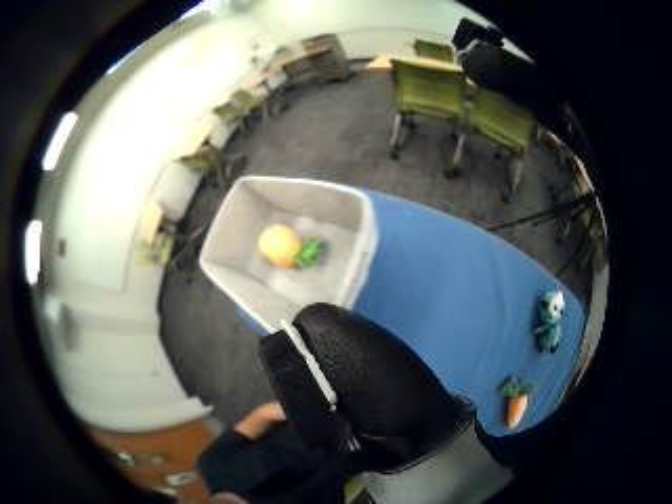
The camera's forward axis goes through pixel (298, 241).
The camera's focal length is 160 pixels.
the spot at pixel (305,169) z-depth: 153.2 cm
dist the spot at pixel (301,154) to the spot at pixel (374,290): 168.6 cm
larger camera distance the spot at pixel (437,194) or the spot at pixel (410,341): The spot at pixel (437,194)
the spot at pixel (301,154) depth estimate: 163.8 cm
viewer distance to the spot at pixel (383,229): 36.0 cm
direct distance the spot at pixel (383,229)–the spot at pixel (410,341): 25.6 cm
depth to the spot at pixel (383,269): 33.5 cm
